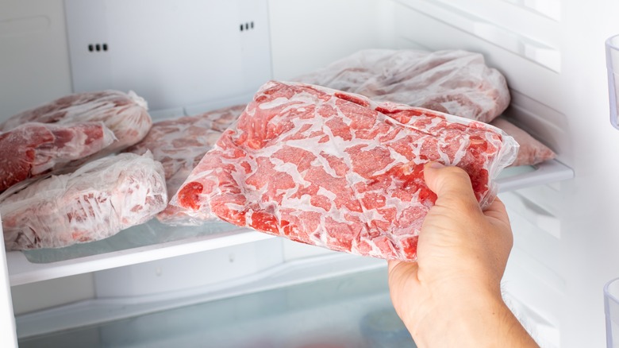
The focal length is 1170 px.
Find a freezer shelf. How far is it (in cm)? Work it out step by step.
Position in the image: (193, 240)
Edges: (10, 272), (570, 168)
Size in pixels = sqrt((570 - 10)^2 + (272 - 168)^2) = 570 px
Actual size: about 44.0 cm
Distance from the camera = focal length * actual size / size in pixels = 1170 * 44.0 / 570 = 90.3 cm
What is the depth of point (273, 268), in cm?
123.1
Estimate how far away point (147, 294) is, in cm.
117.7
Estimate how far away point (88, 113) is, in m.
1.040
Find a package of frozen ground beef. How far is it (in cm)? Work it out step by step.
Position in the image: (338, 169)
Edges: (190, 174), (512, 160)
Size in pixels = sqrt((512 - 190)^2 + (174 - 160)^2) = 322 px
Actual size: about 24.5 cm
Distance from the camera = focal length * actual size / size in pixels = 1170 * 24.5 / 322 = 89.0 cm
